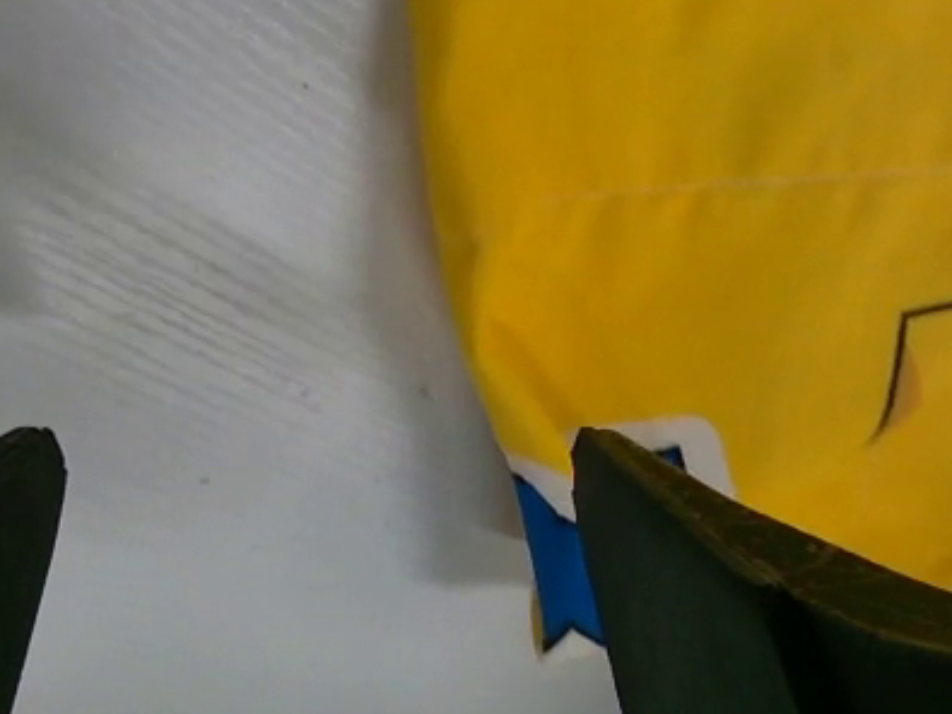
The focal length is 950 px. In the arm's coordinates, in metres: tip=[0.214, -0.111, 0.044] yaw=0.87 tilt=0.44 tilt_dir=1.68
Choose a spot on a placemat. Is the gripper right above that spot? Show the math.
Placemat: at (731, 211)
Spot straight below the gripper: (257, 320)
Error right in the image ≈ 0.087 m
Error up in the image ≈ 0.019 m
Image right, in the arm's axes = (cos(yaw), sin(yaw)) = (cos(0.87), sin(0.87)) = (0.645, 0.764)
Image up, in the arm's axes = (-sin(yaw), cos(yaw)) = (-0.764, 0.645)
Move = error right × image right + error up × image up = 0.087 × (0.645, 0.764) + 0.019 × (-0.764, 0.645) = (0.042, 0.079) m
New position = tip + move = (0.214, -0.111) + (0.042, 0.079) = (0.256, -0.032) m
Length of the move = √(0.042² + 0.079²) = 0.089 m
Lined up (within 0.02 m)? 0.089 ≥ 0.02, so no
